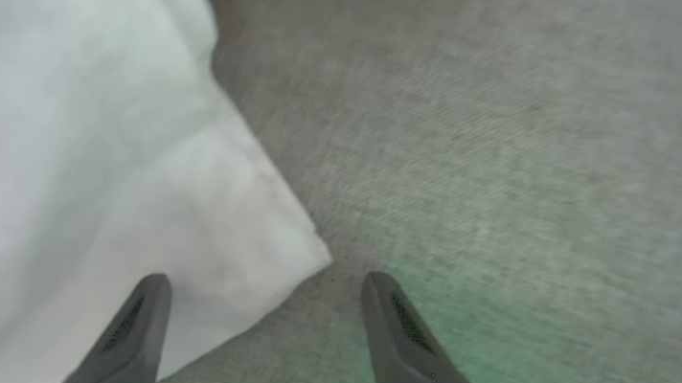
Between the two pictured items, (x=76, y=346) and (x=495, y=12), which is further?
(x=495, y=12)

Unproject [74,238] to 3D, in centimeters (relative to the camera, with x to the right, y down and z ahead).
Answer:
(-5.9, 1.0, 9.6)

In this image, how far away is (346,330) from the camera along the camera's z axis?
0.356 feet

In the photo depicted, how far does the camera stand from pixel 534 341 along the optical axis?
112 millimetres

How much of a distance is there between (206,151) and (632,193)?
0.314 feet

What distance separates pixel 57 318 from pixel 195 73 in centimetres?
6.4

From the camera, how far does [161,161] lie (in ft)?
0.325

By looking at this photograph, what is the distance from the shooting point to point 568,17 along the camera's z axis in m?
0.124

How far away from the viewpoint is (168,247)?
10.0cm

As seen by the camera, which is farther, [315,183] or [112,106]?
[315,183]

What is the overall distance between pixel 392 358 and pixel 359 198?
0.040 metres

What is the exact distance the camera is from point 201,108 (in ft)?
0.322

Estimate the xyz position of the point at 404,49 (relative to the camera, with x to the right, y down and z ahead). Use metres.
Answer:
(0.014, -0.033, 0.119)

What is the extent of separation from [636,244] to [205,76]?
10.2 centimetres

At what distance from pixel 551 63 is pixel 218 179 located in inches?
3.19

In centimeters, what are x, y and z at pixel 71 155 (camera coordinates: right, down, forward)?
(-5.5, -0.8, 9.1)

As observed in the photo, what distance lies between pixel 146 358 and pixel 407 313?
0.050m

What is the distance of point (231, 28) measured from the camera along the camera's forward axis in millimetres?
117

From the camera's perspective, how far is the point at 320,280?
0.109 metres

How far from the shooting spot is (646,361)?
0.371ft

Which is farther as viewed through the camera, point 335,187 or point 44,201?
point 335,187
